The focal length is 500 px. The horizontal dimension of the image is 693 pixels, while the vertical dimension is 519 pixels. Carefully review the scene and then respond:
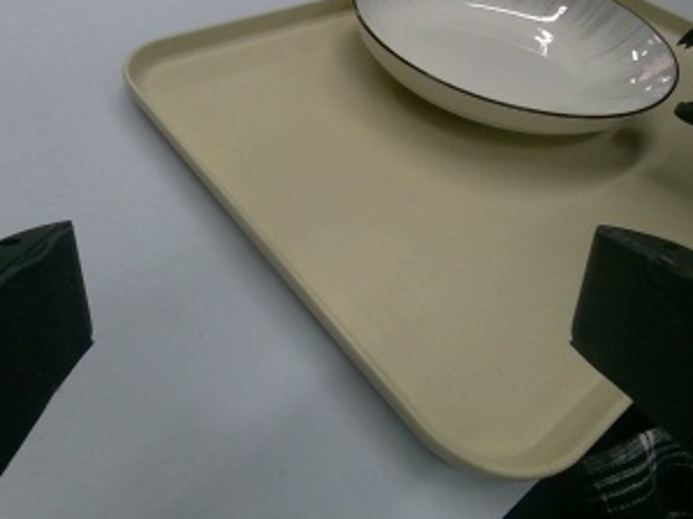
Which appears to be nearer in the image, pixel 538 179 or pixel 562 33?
pixel 538 179

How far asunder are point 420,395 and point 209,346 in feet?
0.236

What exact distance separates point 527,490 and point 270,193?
0.471 feet

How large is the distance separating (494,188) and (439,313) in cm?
8.3

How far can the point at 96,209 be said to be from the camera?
194mm

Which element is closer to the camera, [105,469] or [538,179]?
[105,469]

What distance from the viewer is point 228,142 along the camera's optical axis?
0.761ft

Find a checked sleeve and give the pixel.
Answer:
(652, 485)

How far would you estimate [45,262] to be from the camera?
0.239ft

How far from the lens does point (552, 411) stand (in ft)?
0.575

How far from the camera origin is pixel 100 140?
0.720 feet

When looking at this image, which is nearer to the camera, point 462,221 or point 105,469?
point 105,469

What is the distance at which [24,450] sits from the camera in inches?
5.32

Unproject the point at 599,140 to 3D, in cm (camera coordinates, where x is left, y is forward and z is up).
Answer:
(-13.6, 28.6, 6.5)

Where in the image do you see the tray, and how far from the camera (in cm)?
[362, 228], 21.3 cm

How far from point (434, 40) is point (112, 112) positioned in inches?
7.78

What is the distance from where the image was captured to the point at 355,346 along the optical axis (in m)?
0.167

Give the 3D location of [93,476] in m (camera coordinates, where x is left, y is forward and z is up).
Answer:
(0.071, 0.135, -0.061)

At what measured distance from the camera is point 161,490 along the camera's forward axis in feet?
0.447
